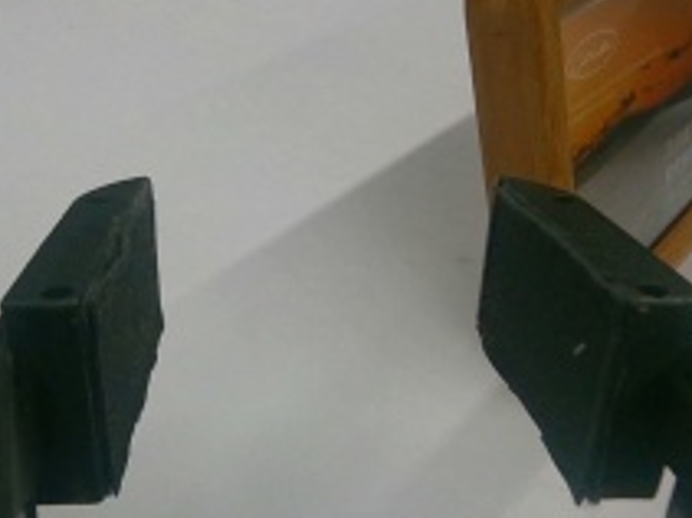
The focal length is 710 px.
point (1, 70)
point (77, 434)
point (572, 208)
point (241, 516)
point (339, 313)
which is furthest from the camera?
point (1, 70)

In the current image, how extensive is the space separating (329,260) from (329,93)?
11.6 cm

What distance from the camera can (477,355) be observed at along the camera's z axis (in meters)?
0.234

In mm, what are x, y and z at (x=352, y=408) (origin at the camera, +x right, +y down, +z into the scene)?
(1, 44, 212)

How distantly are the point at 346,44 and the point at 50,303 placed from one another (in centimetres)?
33.2

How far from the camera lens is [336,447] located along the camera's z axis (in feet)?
0.659

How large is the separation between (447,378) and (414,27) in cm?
24.3

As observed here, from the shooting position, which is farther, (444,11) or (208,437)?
(444,11)

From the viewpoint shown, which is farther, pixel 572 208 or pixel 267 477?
pixel 267 477

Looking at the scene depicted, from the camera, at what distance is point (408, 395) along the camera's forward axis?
218mm

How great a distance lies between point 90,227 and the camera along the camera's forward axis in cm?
8.8

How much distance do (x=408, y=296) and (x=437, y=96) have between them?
0.454 feet

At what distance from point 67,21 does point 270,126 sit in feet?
0.451

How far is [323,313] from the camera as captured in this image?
237 millimetres

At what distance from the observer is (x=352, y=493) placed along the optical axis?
0.191 meters

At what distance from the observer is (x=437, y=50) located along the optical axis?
38.6 cm

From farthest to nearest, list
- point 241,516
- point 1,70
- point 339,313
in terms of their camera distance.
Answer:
point 1,70 → point 339,313 → point 241,516

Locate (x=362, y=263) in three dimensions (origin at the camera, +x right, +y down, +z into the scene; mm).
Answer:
(5, 2, 257)

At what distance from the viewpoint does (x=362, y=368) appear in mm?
222

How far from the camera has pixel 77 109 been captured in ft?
0.992

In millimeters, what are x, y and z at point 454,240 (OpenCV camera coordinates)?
(40, -7, 274)
